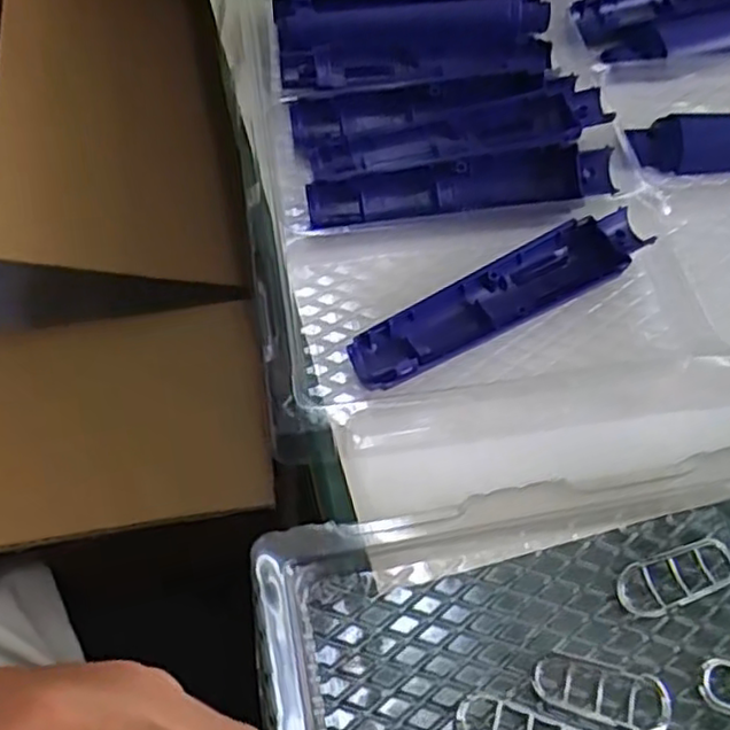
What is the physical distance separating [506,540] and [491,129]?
0.240 meters

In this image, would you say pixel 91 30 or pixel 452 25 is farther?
pixel 91 30

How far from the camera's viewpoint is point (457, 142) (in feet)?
1.441

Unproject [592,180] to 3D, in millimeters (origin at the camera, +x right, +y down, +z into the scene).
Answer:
(128, -103, 428)

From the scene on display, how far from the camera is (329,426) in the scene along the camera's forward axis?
0.335 meters

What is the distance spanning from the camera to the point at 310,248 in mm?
409

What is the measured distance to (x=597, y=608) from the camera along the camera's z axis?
12.53 inches

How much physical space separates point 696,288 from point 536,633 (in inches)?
7.98

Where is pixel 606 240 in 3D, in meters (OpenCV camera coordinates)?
(0.128, -0.066, 0.403)

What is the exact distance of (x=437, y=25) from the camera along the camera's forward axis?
483 millimetres

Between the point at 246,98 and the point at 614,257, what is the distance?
0.738ft

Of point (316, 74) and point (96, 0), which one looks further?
point (96, 0)

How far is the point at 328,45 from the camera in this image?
470mm

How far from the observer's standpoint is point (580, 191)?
42.3cm

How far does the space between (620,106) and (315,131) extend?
0.196 metres

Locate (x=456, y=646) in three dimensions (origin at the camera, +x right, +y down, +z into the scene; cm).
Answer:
(3.8, 11.6, 31.3)

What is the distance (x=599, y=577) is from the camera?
0.324 m

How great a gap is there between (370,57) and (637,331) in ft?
0.782

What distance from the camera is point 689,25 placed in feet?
1.660

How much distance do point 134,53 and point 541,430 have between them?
660 mm

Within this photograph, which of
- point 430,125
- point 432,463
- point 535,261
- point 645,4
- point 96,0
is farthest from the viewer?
point 96,0

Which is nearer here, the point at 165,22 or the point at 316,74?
the point at 316,74

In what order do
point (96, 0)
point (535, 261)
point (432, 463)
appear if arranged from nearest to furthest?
point (432, 463) → point (535, 261) → point (96, 0)
